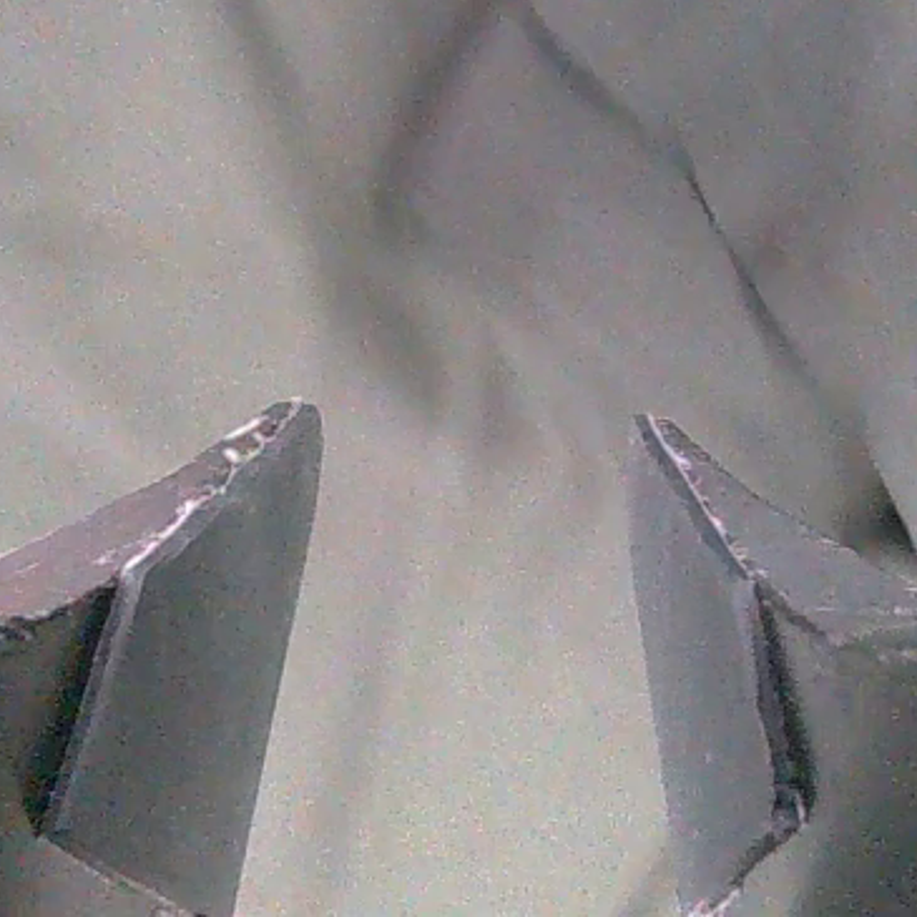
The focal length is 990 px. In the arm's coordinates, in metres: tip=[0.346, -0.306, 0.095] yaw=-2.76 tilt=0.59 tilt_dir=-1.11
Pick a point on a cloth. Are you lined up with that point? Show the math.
Cloth: pixel (812, 86)
Where the gripper would land: (499, 309)
Offset right in the picture ≈ 0.062 m
Offset up in the picture ≈ 0.048 m
Picture right, in the arm's axes = (cos(yaw), sin(yaw)) = (cos(-2.76), sin(-2.76)) = (-0.928, -0.372)
Picture up, in the arm's axes = (-sin(yaw), cos(yaw)) = (0.372, -0.928)
Move = offset right × picture right + offset up × picture up = 0.062 × (-0.928, -0.372) + 0.048 × (0.372, -0.928) = (-0.040, -0.068) m
Goal = tip + move = (0.346, -0.306) + (-0.040, -0.068) = (0.306, -0.374) m
Length of the move = √((-0.040)² + (-0.068)²) = 0.079 m
Lined up (within 0.02 m)? 0.079 ≥ 0.02, so no
